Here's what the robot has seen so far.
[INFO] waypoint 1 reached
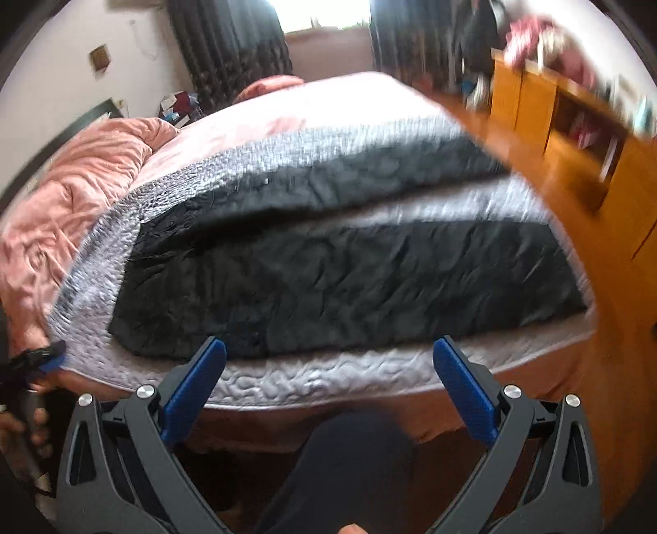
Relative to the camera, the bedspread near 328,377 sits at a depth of 30 centimeters.
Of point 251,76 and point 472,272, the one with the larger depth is point 251,76.
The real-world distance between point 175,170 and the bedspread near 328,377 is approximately 95 centimeters.
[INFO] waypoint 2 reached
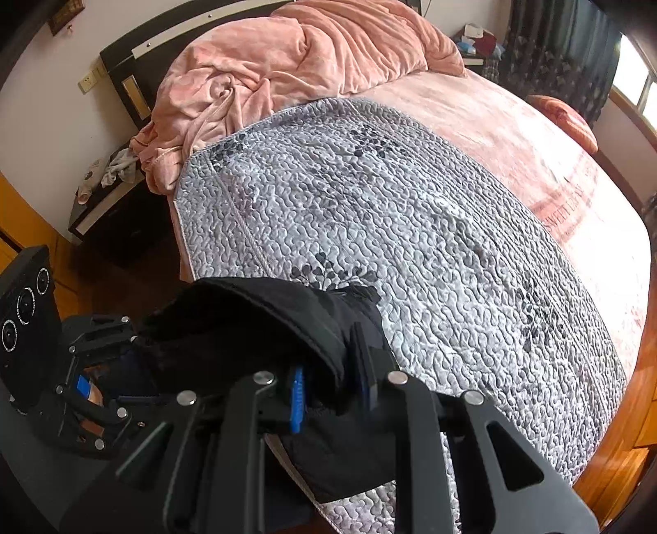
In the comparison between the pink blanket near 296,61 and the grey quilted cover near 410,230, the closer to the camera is the grey quilted cover.
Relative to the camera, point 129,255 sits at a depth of 111 centimeters.
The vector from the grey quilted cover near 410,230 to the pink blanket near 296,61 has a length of 66 centimeters.
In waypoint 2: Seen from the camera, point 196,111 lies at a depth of 56 centimeters.
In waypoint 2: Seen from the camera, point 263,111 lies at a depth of 62 centimeters.
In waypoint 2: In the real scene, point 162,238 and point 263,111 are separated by 104 centimeters, point to point.
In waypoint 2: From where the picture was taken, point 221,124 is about 59 centimeters away.
